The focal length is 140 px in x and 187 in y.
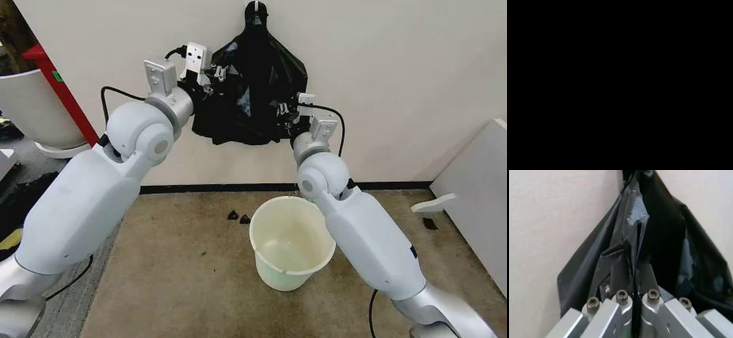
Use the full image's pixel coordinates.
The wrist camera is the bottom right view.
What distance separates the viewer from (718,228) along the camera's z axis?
14.81 inches

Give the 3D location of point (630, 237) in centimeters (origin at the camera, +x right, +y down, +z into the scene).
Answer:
(0.8, -1.0, 12.1)

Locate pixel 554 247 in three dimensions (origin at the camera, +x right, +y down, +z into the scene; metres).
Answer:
(-0.093, -0.007, 0.193)

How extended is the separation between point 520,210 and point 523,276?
6.5 cm

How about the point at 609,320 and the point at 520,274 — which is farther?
the point at 520,274

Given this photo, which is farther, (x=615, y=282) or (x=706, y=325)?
(x=615, y=282)

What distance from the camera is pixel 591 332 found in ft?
0.217

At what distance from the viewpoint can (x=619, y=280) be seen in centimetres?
10.4

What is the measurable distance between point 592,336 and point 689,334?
4.4 cm

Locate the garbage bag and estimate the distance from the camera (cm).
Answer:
(630, 222), 12.5 cm

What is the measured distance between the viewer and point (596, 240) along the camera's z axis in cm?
16.3

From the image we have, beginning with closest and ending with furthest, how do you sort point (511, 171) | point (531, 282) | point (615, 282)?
point (615, 282) < point (511, 171) < point (531, 282)

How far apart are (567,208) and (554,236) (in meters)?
0.035

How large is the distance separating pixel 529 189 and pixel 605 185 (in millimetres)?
98

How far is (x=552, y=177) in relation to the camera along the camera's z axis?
0.172m

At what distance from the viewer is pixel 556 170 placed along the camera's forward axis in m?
0.173

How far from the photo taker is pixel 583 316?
0.260 ft

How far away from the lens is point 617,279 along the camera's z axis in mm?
105
